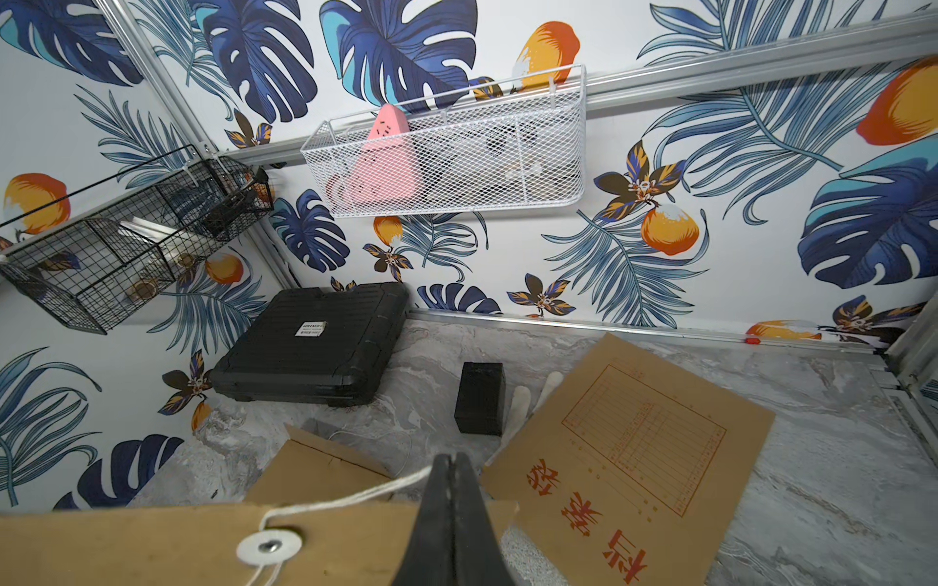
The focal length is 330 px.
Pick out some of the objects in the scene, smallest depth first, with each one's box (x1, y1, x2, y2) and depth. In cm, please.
white wire basket: [301, 65, 586, 217], 37.3 cm
brown kraft document envelope: [480, 334, 774, 586], 43.9 cm
pink plastic object: [345, 105, 421, 203], 44.8 cm
small black box: [454, 362, 506, 436], 51.5 cm
black wire basket: [0, 145, 272, 334], 55.6 cm
black plastic tool case: [212, 282, 408, 406], 67.3 cm

